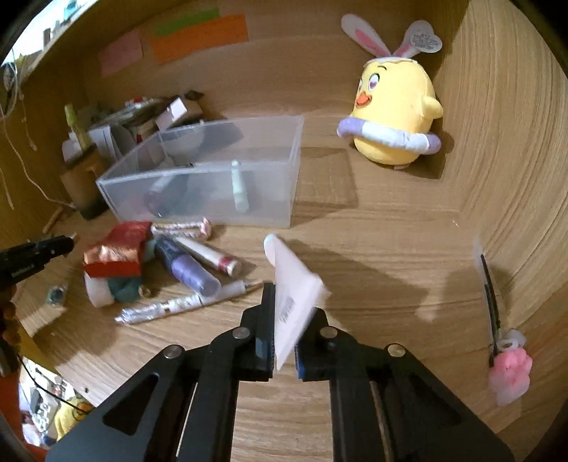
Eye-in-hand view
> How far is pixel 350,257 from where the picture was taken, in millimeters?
Around 194 mm.
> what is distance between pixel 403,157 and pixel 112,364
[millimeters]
The distance is about 410 mm.
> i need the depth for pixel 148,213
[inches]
About 9.6 in.
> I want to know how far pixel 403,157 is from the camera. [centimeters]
About 25.5 cm from the camera.
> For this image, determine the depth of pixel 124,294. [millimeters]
Its depth is about 165 mm.
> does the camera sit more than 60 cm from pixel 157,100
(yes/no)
no
